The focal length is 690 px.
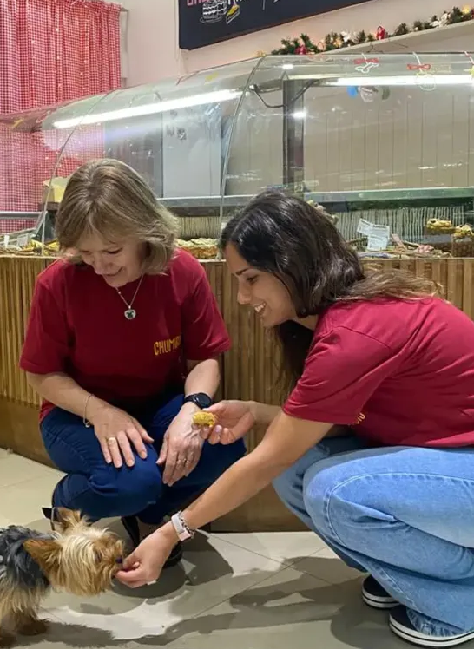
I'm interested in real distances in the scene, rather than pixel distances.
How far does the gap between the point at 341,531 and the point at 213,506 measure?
0.88ft

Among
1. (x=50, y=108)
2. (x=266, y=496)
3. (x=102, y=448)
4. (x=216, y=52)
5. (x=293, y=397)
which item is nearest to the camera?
(x=293, y=397)

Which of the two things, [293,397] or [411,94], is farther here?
[411,94]

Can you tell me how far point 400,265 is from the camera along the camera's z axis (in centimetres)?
211

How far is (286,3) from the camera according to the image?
5083 millimetres

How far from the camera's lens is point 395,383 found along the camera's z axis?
1428 millimetres

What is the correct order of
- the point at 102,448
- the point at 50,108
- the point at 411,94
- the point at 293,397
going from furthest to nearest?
1. the point at 50,108
2. the point at 411,94
3. the point at 102,448
4. the point at 293,397

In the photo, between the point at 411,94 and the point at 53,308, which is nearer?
the point at 53,308

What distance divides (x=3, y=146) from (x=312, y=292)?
9.42 feet

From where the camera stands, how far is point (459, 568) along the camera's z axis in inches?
57.3

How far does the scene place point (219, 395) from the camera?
218 cm

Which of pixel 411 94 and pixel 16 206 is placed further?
pixel 16 206

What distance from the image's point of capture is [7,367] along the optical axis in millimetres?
2882

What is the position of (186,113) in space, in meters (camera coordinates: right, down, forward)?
(-0.21, -0.87, 2.79)

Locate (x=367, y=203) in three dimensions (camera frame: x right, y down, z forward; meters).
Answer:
(0.46, -0.43, 2.43)

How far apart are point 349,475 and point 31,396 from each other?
5.52ft

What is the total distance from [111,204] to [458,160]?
1398 millimetres

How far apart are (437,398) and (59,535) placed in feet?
2.77

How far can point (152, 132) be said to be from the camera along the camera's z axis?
2962 mm

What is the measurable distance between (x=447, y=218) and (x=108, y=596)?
5.25 feet

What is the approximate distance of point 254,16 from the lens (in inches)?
208

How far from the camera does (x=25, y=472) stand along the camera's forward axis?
264 centimetres

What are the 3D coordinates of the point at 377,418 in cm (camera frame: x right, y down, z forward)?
(31, 21, 151)
